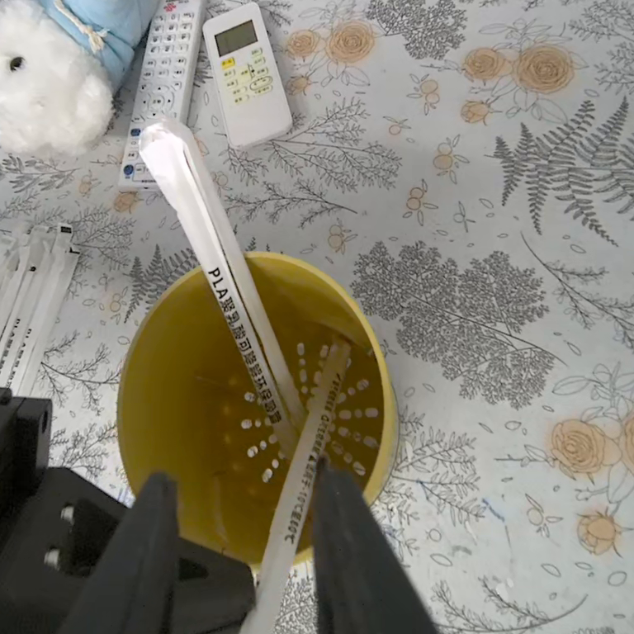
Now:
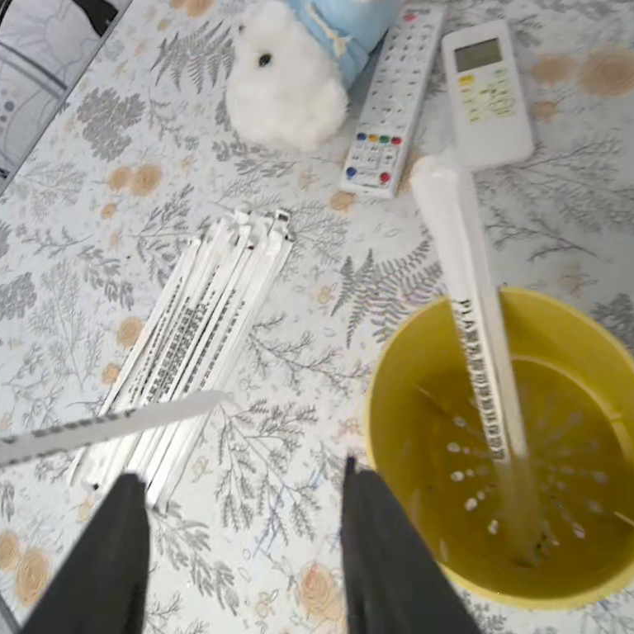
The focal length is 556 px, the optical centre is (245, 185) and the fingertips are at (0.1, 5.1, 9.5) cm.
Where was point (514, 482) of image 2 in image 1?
[292, 439]
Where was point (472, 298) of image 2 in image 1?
[220, 265]
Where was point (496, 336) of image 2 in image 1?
[250, 299]
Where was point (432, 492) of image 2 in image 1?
[228, 475]
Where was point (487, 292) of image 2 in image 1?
[233, 255]
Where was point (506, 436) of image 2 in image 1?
[279, 397]
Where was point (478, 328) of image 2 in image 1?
[232, 294]
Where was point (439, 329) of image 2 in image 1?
[201, 307]
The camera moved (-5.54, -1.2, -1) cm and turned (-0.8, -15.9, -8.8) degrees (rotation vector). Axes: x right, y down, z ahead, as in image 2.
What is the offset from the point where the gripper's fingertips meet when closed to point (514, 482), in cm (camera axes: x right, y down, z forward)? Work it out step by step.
Match in image 1: (292, 439)
Lens distortion: small
Without the rotation = (292, 439) rotated by (0.8, 15.9, 8.8) degrees = (412, 460)
Shift in x = 412 - 514 = -102 px
Pixels from centre = 412 - 245 = 167 px
Depth = (focal length · move right - pixels from centre · move ahead) / shift = (556 · (-5.54) - 167 · (-1)) / (-102) = (-3080.24 - (-167)) / (-102) = -2913.24 / (-102) = 28.6 cm
Right of the camera ≈ 13.8 cm
Down from the camera ≈ 14.2 cm
From the fingertips = (right, down, depth) - fingertips = (13.8, 14.2, 28.6) - (0.1, 5.1, 9.5) = (13.7, 9.1, 19.1) cm
Would the fingertips close on that exact spot? no
